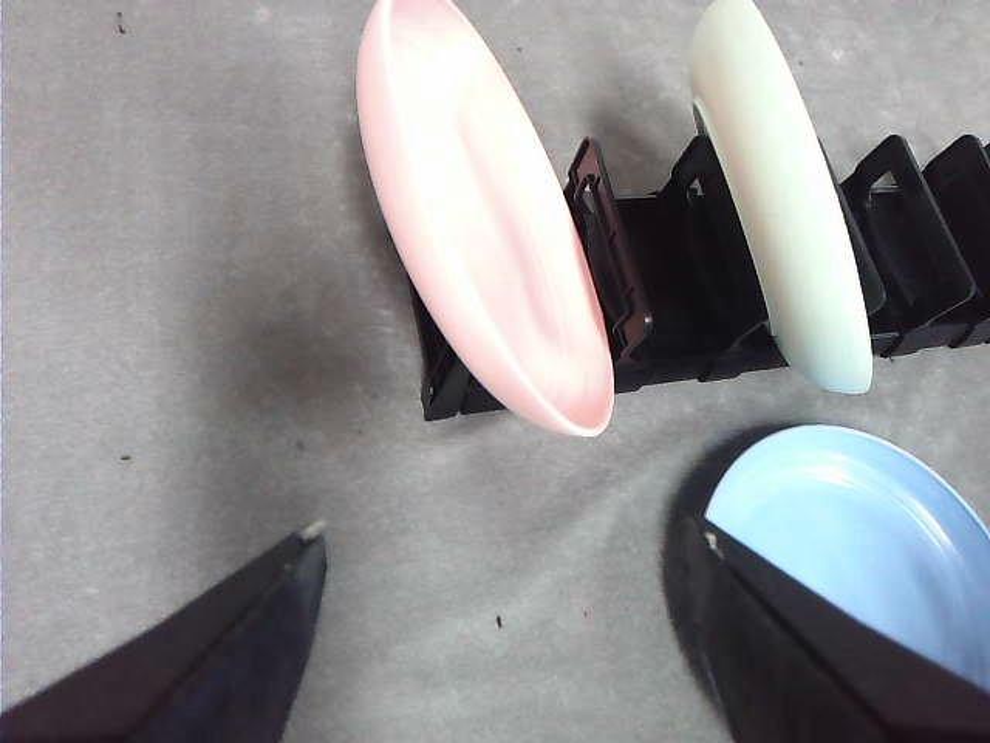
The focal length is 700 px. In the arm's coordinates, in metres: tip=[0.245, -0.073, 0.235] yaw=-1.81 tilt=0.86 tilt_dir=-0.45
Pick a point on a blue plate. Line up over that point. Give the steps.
Blue plate: pixel (857, 519)
Going straight down, the gripper lands at: (397, 659)
Error right in the picture ≈ 0.249 m
Error up in the picture ≈ 0.075 m
Picture right, in the arm's axes = (cos(yaw), sin(yaw)) = (cos(-1.81), sin(-1.81)) = (-0.237, -0.972)
Picture up, in the arm's axes = (-sin(yaw), cos(yaw)) = (0.972, -0.237)
Move = error right × picture right + error up × picture up = 0.249 × (-0.237, -0.972) + 0.075 × (0.972, -0.237) = (0.014, -0.260) m
Goal = tip + move = (0.245, -0.073) + (0.014, -0.260) = (0.259, -0.333) m
Length of the move = √(0.014² + (-0.260)²) = 0.260 m
Lined up to begin with (within 0.02 m)? 0.260 ≥ 0.02, so no
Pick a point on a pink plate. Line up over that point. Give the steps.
Pink plate: pixel (472, 202)
Going straight down, the gripper lands at: (397, 659)
Error right in the picture ≈ 0.016 m
Error up in the picture ≈ 0.193 m
Picture right, in the arm's axes = (cos(yaw), sin(yaw)) = (cos(-1.81), sin(-1.81)) = (-0.237, -0.972)
Picture up, in the arm's axes = (-sin(yaw), cos(yaw)) = (0.972, -0.237)
Move = error right × picture right + error up × picture up = 0.016 × (-0.237, -0.972) + 0.193 × (0.972, -0.237) = (0.184, -0.061) m
Goal = tip + move = (0.245, -0.073) + (0.184, -0.061) = (0.429, -0.134) m
Length of the move = √(0.184² + (-0.061)²) = 0.194 m
Lined up to begin with (within 0.02 m)? 0.194 ≥ 0.02, so no
